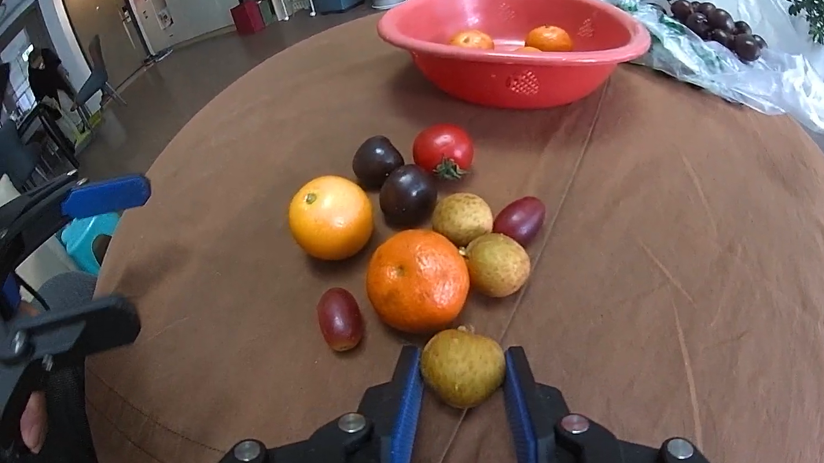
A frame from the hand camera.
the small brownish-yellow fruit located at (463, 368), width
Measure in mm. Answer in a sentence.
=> The estimated width of the small brownish-yellow fruit located at (463, 368) is 27 mm.
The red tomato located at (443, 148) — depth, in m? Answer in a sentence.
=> The distance between the lens and the red tomato located at (443, 148) is 0.166 m.
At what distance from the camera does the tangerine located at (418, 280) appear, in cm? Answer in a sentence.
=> The tangerine located at (418, 280) appears at a camera distance of 11.8 cm.
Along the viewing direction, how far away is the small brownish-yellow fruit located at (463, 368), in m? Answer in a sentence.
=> The small brownish-yellow fruit located at (463, 368) sits 0.106 m from the camera.
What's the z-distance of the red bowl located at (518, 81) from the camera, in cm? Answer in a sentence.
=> The camera is separated from the red bowl located at (518, 81) by 17.8 cm.
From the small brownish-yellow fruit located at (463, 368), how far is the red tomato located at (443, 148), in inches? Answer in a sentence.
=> Measured point to point, the small brownish-yellow fruit located at (463, 368) and the red tomato located at (443, 148) are 4.2 in apart.
